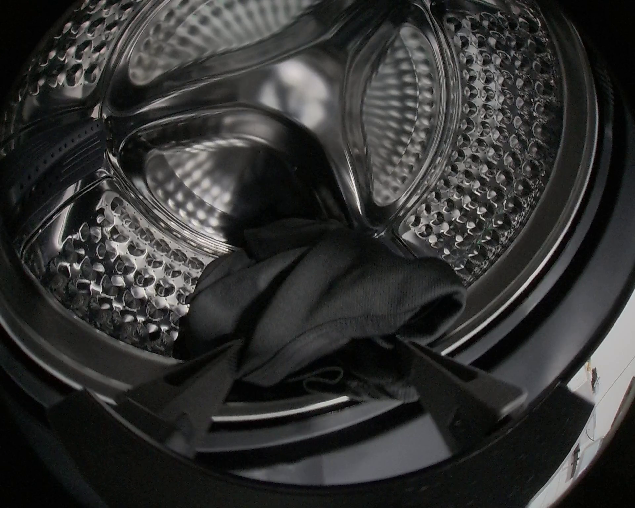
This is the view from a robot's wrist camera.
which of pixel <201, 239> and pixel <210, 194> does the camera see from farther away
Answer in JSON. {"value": "pixel <201, 239>"}
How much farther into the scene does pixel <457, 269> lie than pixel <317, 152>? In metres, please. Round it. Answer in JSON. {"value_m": 0.05}
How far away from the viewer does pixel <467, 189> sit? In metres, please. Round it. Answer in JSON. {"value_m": 0.22}
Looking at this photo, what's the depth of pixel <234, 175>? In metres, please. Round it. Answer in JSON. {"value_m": 0.19}
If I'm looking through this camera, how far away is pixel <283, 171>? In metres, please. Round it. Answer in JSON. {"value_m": 0.20}
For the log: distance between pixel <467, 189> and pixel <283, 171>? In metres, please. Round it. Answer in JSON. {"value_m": 0.29}
